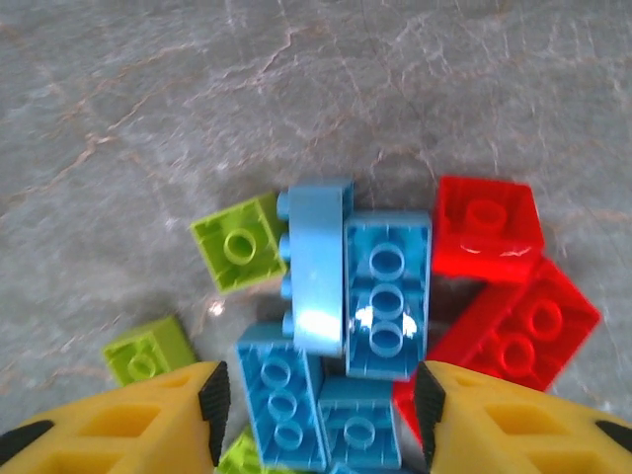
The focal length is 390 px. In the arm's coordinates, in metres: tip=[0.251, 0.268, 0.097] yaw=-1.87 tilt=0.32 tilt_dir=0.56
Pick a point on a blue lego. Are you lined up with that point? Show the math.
Blue lego: at (387, 244)
Spot straight below the gripper: (357, 290)
Gap right in the image ≈ 0.011 m
Gap up in the image ≈ 0.019 m
Image right, in the arm's axes = (cos(yaw), sin(yaw)) = (cos(-1.87), sin(-1.87)) = (-0.295, -0.956)
Image up, in the arm's axes = (-sin(yaw), cos(yaw)) = (0.956, -0.295)
Move = gap right × image right + gap up × image up = 0.011 × (-0.295, -0.956) + 0.019 × (0.956, -0.295) = (0.015, -0.016) m
New position = tip + move = (0.251, 0.268) + (0.015, -0.016) = (0.266, 0.252) m
Distance to move = √(0.015² + (-0.016)²) = 0.022 m
Lined up (within 0.02 m)? 0.022 ≥ 0.02, so no
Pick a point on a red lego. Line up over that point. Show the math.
Red lego: at (518, 333)
Spot straight below the gripper: (357, 290)
Gap right in the image ≈ 0.058 m
Gap up in the image ≈ -0.010 m
Image right, in the arm's axes = (cos(yaw), sin(yaw)) = (cos(-1.87), sin(-1.87)) = (-0.295, -0.956)
Image up, in the arm's axes = (-sin(yaw), cos(yaw)) = (0.956, -0.295)
Move = gap right × image right + gap up × image up = 0.058 × (-0.295, -0.956) + (-0.010) × (0.956, -0.295) = (-0.027, -0.052) m
New position = tip + move = (0.251, 0.268) + (-0.027, -0.052) = (0.224, 0.216) m
Distance to move = √((-0.027)² + (-0.052)²) = 0.059 m
Lined up to begin with (within 0.02 m)? 0.059 ≥ 0.02, so no
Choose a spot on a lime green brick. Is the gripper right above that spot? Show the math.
Lime green brick: at (152, 350)
Spot straight below the gripper: (357, 290)
Gap right in the image ≈ -0.097 m
Gap up in the image ≈ -0.041 m
Image right, in the arm's axes = (cos(yaw), sin(yaw)) = (cos(-1.87), sin(-1.87)) = (-0.295, -0.956)
Image up, in the arm's axes = (-sin(yaw), cos(yaw)) = (0.956, -0.295)
Move = gap right × image right + gap up × image up = -0.097 × (-0.295, -0.956) + (-0.041) × (0.956, -0.295) = (-0.011, 0.105) m
New position = tip + move = (0.251, 0.268) + (-0.011, 0.105) = (0.240, 0.373) m
Distance to move = √((-0.011)² + 0.105²) = 0.106 m
Lined up (within 0.02 m)? 0.106 ≥ 0.02, so no
